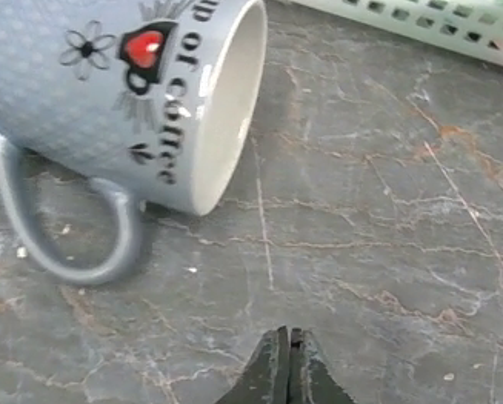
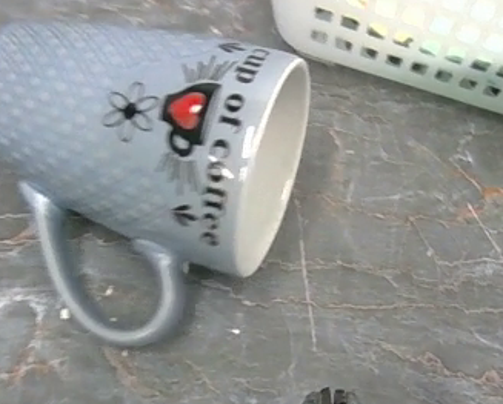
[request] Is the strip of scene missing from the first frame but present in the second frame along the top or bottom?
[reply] Top
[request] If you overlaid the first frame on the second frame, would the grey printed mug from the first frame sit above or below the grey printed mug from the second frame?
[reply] Above
